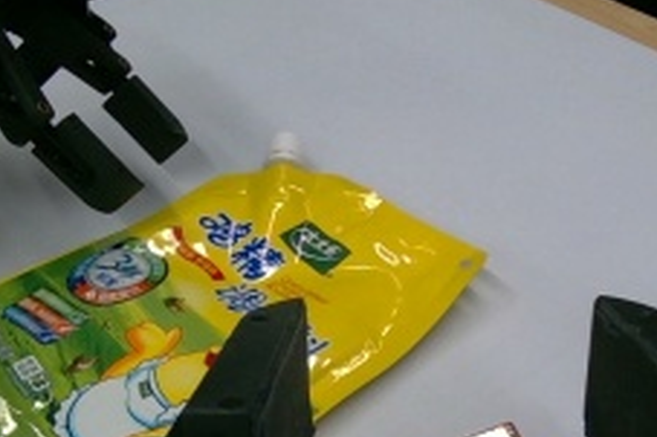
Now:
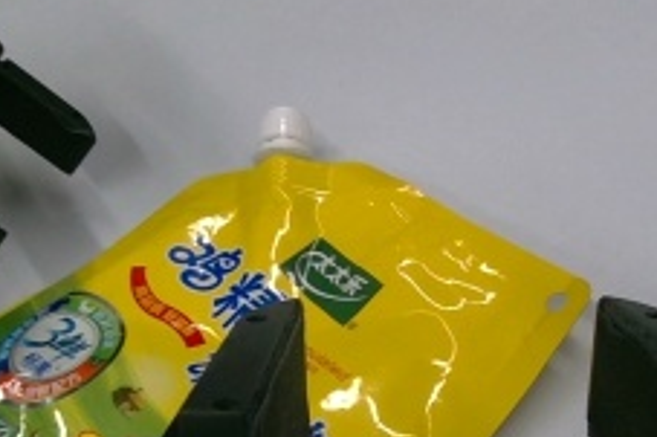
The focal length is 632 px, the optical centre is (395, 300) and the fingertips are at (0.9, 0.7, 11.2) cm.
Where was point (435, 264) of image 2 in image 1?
[387, 241]
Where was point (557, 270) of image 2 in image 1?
[467, 246]
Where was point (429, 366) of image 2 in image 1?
[381, 300]
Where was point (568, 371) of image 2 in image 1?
[469, 311]
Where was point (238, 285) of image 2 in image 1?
[250, 244]
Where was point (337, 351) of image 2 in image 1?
[318, 288]
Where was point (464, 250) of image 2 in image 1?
[407, 233]
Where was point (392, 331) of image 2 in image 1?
[357, 280]
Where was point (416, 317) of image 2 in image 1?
[373, 272]
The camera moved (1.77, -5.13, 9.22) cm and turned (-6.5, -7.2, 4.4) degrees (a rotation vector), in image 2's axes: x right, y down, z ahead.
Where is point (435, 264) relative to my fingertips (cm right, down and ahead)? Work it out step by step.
In image 1: (387, 241)
Lens distortion: small
Without the rotation = (387, 241) rotated by (6.5, 7.2, -4.4) degrees = (460, 165)
Disparity in y = 165 - 264 = -99 px
Pixels from centre = 165 - 300 = -135 px
Depth = (focal length * move down - pixels from centre * move ahead) / disparity = (632 * (-5.13) - (-135) * 9.22) / (-99) = (-3242.16 - (-1244.7)) / (-99) = -1997.46 / (-99) = 20.2 cm
Right of the camera = (x - centre x) * depth / focal length = (435 - 395) * 20.2 / 632 = 1.3 cm
Down from the camera = (y - centre y) * depth / focal length = (264 - 300) * 20.2 / 632 = -1.2 cm
From the fingertips = (right, down, depth) - fingertips = (1.3, -1.2, 20.2) - (0.9, 0.7, 11.2) = (0.4, -1.9, 9.0) cm
Between the fingers? no
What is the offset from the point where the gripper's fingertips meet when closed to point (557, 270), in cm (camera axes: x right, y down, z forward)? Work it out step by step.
In image 1: (467, 246)
Lens distortion: small
Without the rotation = (467, 246) rotated by (6.5, 7.2, -4.4) degrees = (544, 162)
Disparity in y = 162 - 270 = -108 px
Pixels from centre = 162 - 300 = -138 px
Depth = (focal length * move down - pixels from centre * move ahead) / disparity = (632 * (-5.13) - (-138) * 9.22) / (-108) = (-3242.16 - (-1272.36)) / (-108) = -1969.8 / (-108) = 18.2 cm
Right of the camera = (x - centre x) * depth / focal length = (557 - 395) * 18.2 / 632 = 4.7 cm
Down from the camera = (y - centre y) * depth / focal length = (270 - 300) * 18.2 / 632 = -0.9 cm
From the fingertips = (right, down, depth) - fingertips = (4.7, -0.9, 18.2) - (0.9, 0.7, 11.2) = (3.8, -1.6, 7.0) cm
Between the fingers? no
